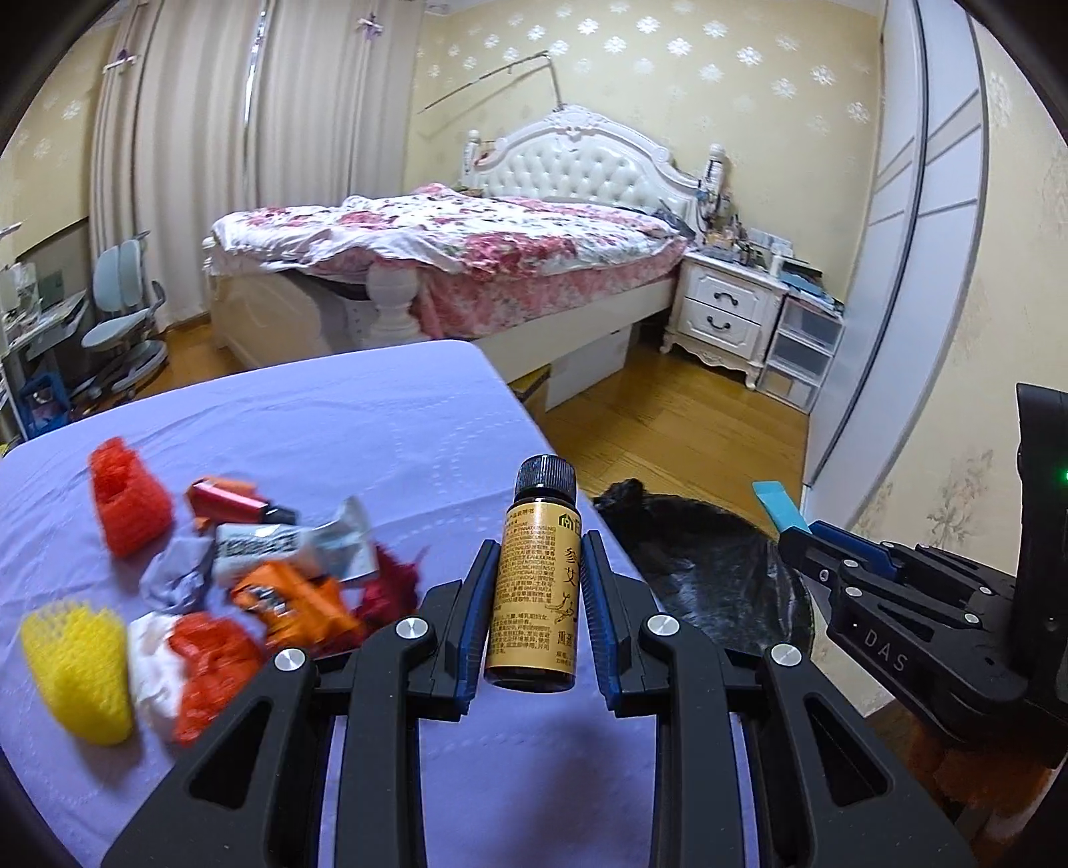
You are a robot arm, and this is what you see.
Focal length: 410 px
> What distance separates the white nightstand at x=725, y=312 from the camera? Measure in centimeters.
172.9 centimeters
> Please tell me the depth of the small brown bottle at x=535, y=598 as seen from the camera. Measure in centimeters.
9.4 centimeters
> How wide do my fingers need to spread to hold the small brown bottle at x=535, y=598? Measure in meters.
0.021 meters
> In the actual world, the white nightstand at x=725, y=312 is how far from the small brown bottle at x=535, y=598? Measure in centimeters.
198.8 centimeters
